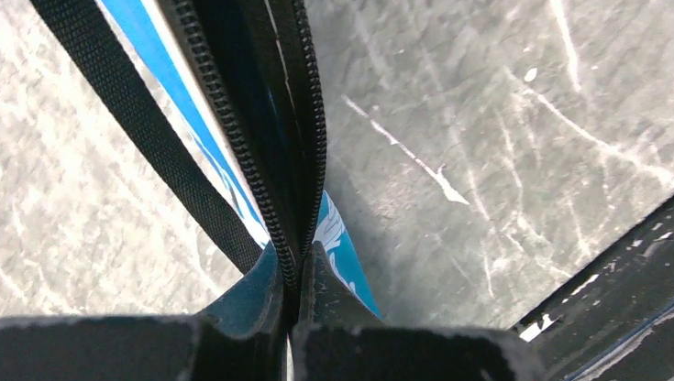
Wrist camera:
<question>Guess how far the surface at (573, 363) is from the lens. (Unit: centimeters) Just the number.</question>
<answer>31.9</answer>
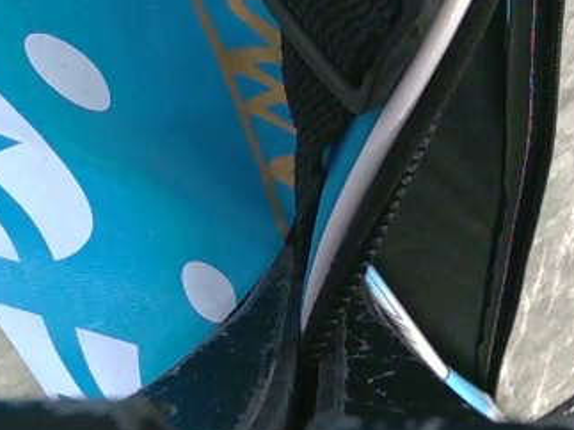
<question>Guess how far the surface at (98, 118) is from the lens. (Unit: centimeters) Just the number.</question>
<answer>23.4</answer>
